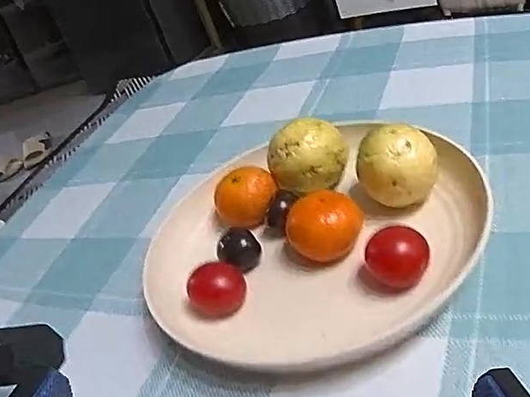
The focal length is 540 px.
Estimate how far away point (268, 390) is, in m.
0.248
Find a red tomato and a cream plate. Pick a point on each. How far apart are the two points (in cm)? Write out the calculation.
Red tomato: at (399, 254), depth ≈ 25.1 cm
Cream plate: at (307, 316), depth ≈ 27.2 cm
Difference in the image plane ≈ 5.4 cm
Depth difference = 27.2 - 25.1 = 2.1 cm
Straight-line distance = sqrt(difference in the image plane^2 + depth difference^2) = sqrt(5.4^2 + 2.1^2) = 5.8 cm
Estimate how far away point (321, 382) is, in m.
0.243
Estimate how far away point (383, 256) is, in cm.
25.4
